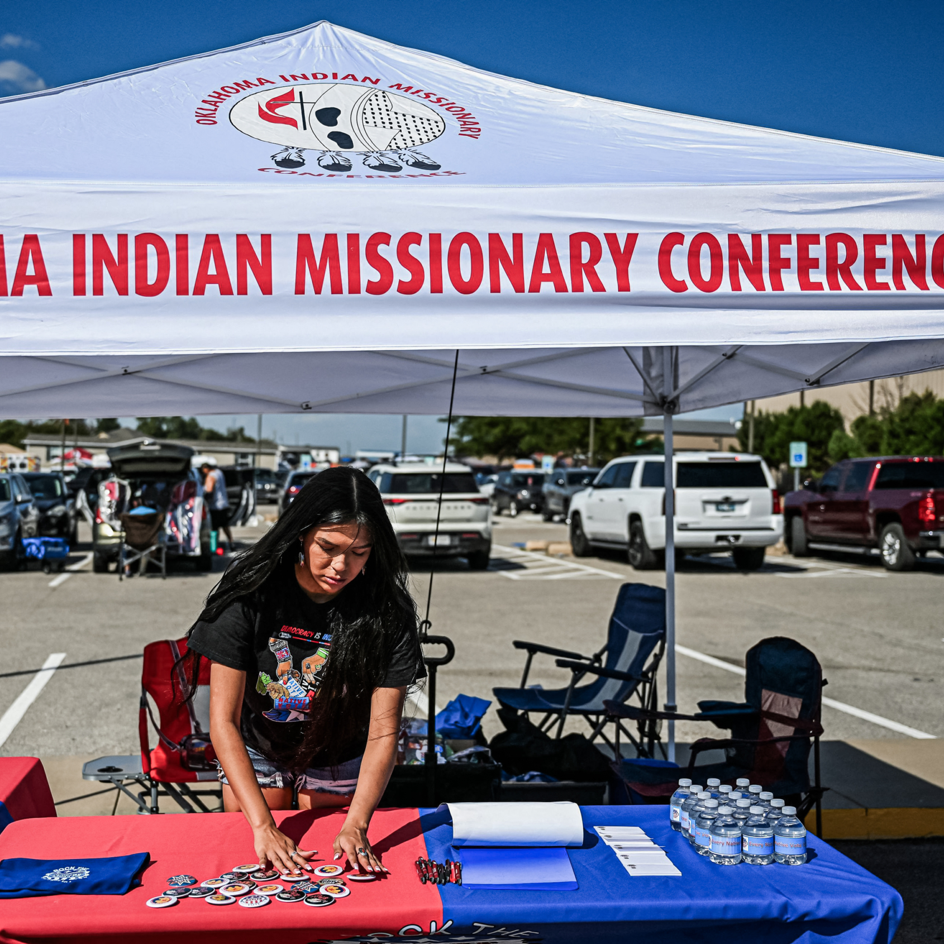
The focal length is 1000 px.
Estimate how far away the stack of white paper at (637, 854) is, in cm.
264.6
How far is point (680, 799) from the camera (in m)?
2.863
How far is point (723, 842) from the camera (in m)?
2.607
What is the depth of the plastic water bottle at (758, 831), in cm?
258.8
